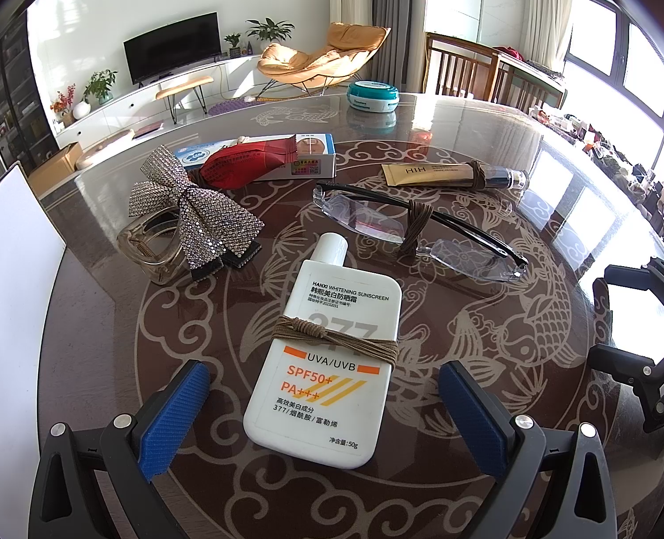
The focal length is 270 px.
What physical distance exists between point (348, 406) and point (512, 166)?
32.9 cm

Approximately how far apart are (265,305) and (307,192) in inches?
3.93

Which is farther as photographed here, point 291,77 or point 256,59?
point 256,59

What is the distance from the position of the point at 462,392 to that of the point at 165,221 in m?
0.17

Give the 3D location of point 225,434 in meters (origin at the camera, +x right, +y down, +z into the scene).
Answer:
(-0.045, 0.069, 0.093)

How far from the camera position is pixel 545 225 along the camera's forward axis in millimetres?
193

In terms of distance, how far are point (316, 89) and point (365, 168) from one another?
1.73 meters

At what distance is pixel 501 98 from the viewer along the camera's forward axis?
2.11 m

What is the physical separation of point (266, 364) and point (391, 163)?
0.669 ft

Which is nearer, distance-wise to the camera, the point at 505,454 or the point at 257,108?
the point at 505,454

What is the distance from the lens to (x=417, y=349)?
121mm

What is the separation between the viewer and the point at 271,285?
0.468 ft

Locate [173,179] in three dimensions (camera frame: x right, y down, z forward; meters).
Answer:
(-0.080, -0.047, 0.116)

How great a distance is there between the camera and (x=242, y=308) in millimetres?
133

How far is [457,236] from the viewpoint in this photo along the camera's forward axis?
17.2 cm

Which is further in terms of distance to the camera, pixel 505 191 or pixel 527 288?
pixel 505 191

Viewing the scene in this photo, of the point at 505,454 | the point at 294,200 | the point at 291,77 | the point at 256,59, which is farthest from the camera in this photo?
the point at 256,59

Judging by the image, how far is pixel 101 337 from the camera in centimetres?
11.6

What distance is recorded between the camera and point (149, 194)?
115 millimetres

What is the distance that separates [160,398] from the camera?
2.87 inches

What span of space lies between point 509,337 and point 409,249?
7.8 cm

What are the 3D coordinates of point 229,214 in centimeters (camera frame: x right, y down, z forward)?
(-4.9, -2.7, 12.3)

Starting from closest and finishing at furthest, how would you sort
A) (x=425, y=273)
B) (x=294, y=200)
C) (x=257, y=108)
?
1. (x=425, y=273)
2. (x=294, y=200)
3. (x=257, y=108)
